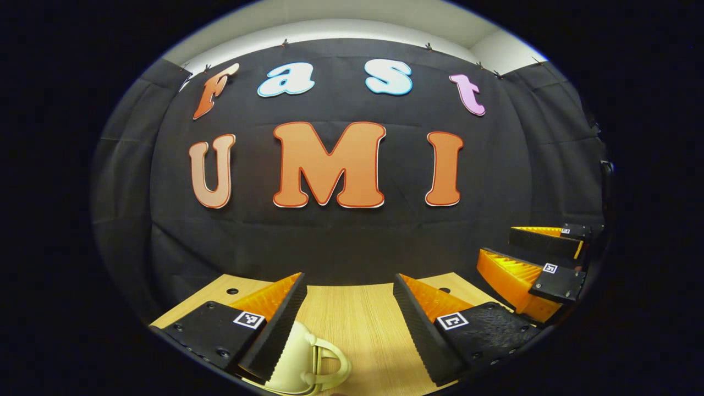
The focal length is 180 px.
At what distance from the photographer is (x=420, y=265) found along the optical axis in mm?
665

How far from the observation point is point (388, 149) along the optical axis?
56.3 cm

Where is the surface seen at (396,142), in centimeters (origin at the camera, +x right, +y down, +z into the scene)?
(15.4, -22.8, 56.1)

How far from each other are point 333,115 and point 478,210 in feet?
2.39

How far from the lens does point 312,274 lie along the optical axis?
648 millimetres

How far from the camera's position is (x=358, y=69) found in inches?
20.01

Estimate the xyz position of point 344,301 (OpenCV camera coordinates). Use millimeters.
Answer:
(-28, 434, 573)

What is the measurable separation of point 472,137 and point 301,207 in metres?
0.74

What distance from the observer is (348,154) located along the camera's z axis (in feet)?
1.81

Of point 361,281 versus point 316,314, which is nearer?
point 316,314

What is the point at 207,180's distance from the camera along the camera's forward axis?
0.57 metres

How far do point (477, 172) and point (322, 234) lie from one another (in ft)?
2.21

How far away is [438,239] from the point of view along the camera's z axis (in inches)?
25.21

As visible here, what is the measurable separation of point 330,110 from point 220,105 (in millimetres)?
544

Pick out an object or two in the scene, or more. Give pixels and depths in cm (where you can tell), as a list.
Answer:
- looped handle (343,364)
- wooden table (352,313): 50.4 cm

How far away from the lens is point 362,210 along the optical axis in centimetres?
60.1
